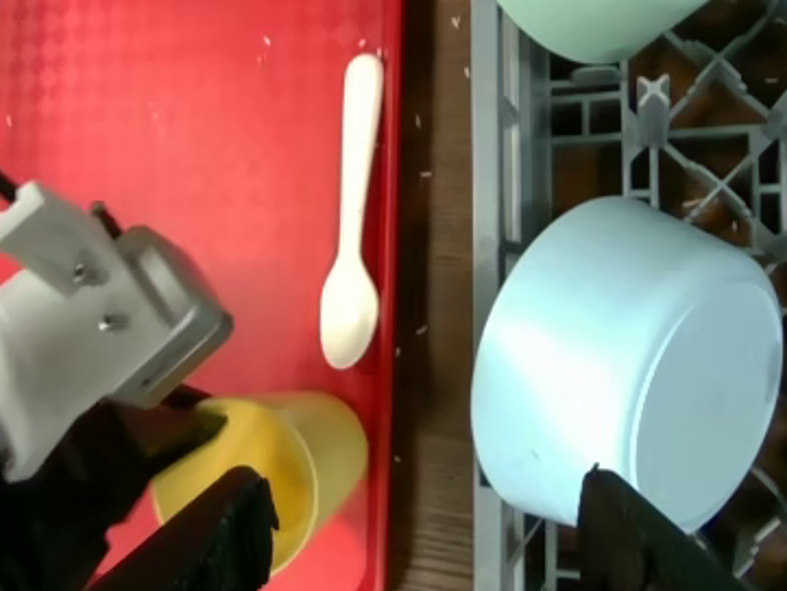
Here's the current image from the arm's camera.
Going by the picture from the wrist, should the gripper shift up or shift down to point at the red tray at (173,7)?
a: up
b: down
a

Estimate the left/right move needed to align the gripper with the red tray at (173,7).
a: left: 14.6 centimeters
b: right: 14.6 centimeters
a

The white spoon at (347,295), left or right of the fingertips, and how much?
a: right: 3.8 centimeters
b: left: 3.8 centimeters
b

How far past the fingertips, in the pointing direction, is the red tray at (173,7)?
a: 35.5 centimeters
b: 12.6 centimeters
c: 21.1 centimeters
a

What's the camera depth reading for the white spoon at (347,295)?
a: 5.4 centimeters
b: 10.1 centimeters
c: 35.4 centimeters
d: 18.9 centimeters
c

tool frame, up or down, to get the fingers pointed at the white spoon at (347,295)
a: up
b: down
b

